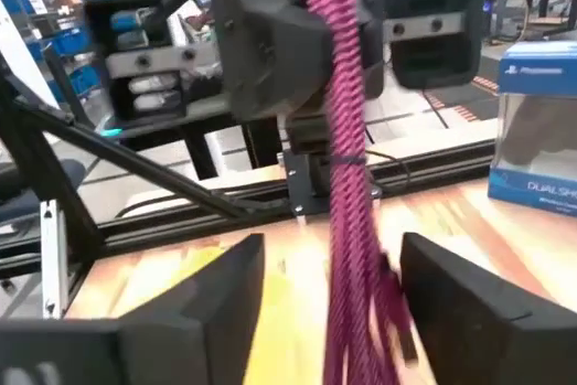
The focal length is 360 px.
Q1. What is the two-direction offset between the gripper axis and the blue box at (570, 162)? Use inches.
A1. right 11.5 in, down 2.2 in

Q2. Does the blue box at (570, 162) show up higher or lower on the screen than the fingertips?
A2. higher

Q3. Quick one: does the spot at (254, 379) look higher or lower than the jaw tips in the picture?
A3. lower

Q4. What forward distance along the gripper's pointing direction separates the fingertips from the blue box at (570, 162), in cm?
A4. roughly 28.3 cm

